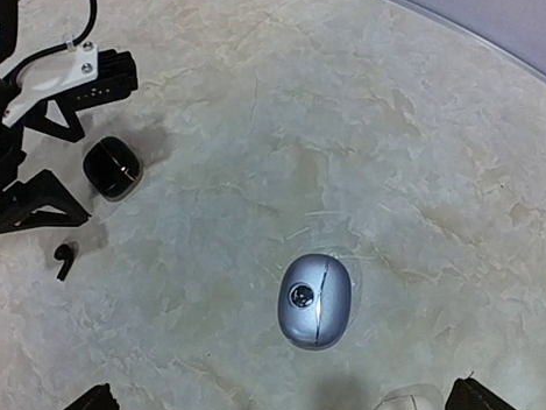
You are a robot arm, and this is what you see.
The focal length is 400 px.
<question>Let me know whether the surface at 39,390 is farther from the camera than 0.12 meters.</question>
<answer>yep</answer>
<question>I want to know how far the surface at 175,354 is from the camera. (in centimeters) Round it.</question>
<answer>28</answer>
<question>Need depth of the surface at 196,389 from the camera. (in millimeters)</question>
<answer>265</answer>
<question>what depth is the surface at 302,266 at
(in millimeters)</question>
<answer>261</answer>
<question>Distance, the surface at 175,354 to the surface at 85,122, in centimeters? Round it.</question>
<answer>24</answer>
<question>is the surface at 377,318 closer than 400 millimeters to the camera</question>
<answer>yep</answer>
